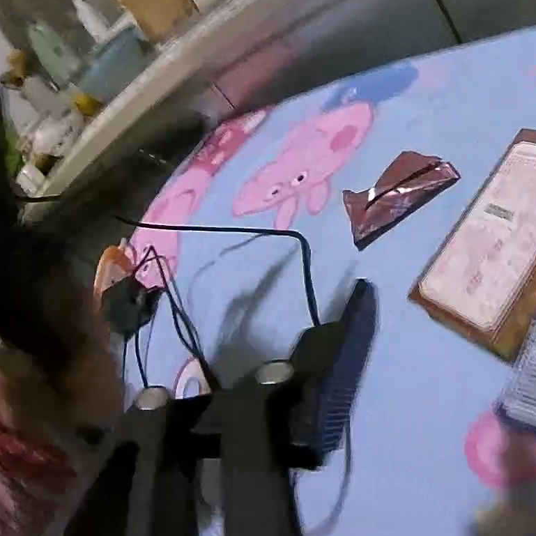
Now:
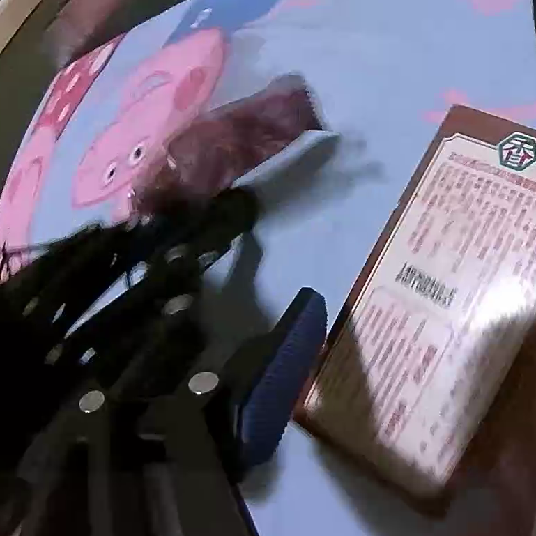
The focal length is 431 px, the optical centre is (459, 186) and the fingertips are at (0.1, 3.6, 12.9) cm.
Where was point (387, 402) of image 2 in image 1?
[470, 274]
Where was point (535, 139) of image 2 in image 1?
out of view
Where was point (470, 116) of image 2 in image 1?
[529, 133]
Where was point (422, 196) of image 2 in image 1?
[501, 171]
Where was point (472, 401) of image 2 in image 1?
[520, 264]
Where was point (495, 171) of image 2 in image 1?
out of view
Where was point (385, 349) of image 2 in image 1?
[472, 246]
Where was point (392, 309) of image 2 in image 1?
[478, 225]
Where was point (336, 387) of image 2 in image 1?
[440, 271]
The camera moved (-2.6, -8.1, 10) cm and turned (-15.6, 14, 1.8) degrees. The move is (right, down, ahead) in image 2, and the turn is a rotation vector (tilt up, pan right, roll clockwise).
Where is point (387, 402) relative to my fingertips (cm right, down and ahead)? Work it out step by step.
Match in image 1: (470, 274)
Lens distortion: too large to triangulate
Depth by eye ≈ 11.8 cm
Right of the camera ≈ -2.2 cm
Down from the camera ≈ 6.6 cm
Offset = (right, down, depth) - fingertips = (-2.2, 6.6, 11.8) - (0.1, 3.6, 12.9) = (-2.3, 3.0, -1.1) cm
Would the fingertips close on that exact spot? no
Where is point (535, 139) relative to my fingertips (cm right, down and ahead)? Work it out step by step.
Match in image 1: out of view, so can't triangulate
Depth by eye ≈ 14.1 cm
Right of the camera = (x - centre x) × depth / focal length = (535 - 459) × 14.1 / 431 = 2.5 cm
Down from the camera = (y - centre y) × depth / focal length = (139 - 186) × 14.1 / 431 = -1.5 cm
Offset = (right, down, depth) - fingertips = (2.5, -1.5, 14.1) - (0.1, 3.6, 12.9) = (2.4, -5.1, 1.2) cm
Would the fingertips close on that exact spot? no
